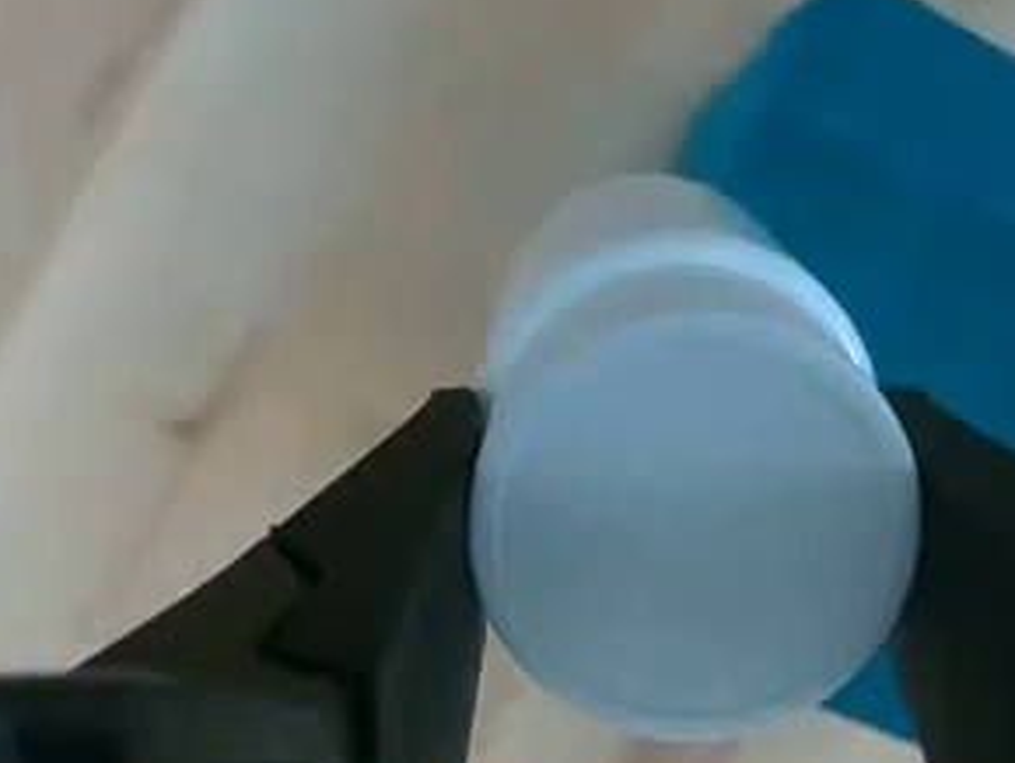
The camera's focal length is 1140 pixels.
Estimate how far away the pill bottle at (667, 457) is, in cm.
8.4
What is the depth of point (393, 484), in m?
0.08
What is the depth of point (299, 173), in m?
0.25
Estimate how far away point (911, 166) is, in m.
0.28
